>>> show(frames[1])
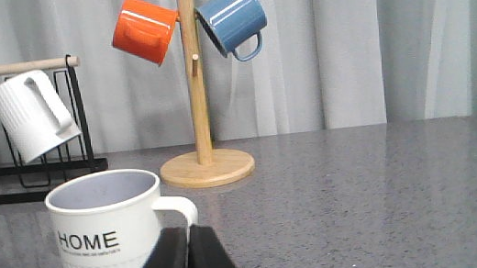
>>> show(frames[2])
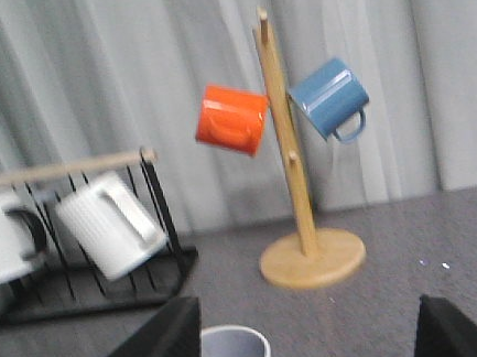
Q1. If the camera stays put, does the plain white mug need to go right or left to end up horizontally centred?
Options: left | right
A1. right

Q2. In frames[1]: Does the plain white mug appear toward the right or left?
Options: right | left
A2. left

